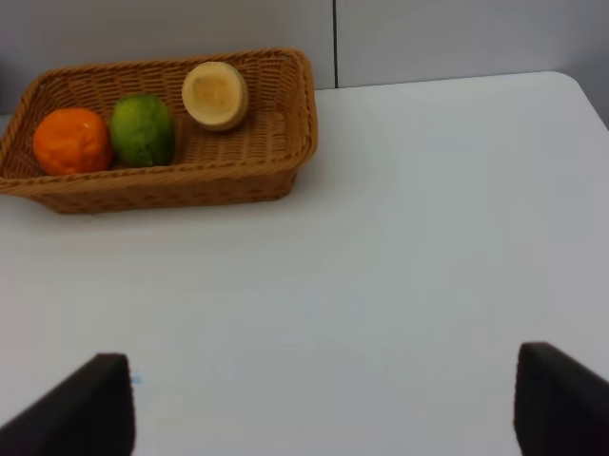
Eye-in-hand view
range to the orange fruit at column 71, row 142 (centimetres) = 51.9
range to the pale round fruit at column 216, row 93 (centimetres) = 57.0
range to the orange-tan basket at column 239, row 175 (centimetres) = 48.4
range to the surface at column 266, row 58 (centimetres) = 60.3
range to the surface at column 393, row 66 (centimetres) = 65.1
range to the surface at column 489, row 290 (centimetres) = 45.8
